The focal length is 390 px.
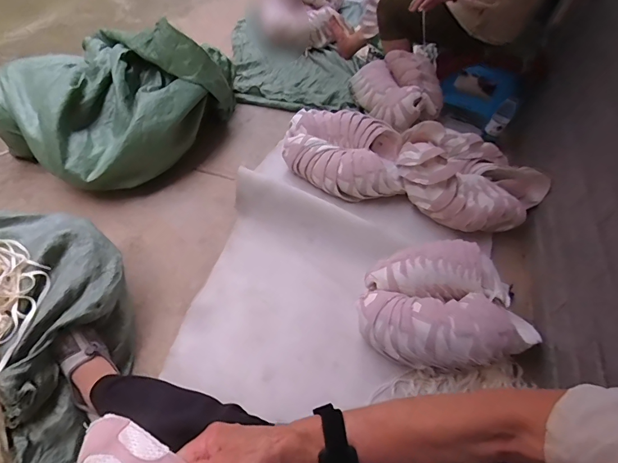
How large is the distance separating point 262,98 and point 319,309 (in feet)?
3.427

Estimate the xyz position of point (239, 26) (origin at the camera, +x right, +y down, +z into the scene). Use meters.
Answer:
(-0.388, -1.135, 2.143)

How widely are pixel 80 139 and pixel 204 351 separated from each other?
0.701m

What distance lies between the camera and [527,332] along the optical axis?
945mm

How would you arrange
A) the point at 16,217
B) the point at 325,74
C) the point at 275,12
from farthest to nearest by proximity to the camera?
the point at 275,12
the point at 325,74
the point at 16,217

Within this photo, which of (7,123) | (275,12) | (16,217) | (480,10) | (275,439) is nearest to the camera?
(275,439)

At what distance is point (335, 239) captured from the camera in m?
1.056

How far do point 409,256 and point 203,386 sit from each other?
21.83 inches

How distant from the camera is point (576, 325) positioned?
2.854 feet

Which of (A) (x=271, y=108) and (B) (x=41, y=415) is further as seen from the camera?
(A) (x=271, y=108)

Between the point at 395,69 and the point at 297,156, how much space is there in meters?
0.606

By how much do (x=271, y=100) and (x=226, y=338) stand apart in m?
1.092

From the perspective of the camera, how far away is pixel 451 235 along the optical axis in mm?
1207

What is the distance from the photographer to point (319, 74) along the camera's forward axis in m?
1.841

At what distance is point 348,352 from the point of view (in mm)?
910

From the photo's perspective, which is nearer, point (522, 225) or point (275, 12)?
point (522, 225)

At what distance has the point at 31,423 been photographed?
673 millimetres

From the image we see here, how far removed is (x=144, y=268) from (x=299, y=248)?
40.6cm

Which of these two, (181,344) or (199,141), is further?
(199,141)

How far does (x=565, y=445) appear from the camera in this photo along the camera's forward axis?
0.283 m

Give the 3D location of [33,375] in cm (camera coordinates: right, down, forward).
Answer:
(-47.8, 25.1, 67.2)

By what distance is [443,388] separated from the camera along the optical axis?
0.865m

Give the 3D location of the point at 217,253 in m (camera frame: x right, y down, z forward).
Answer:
(-0.240, 0.058, 1.011)
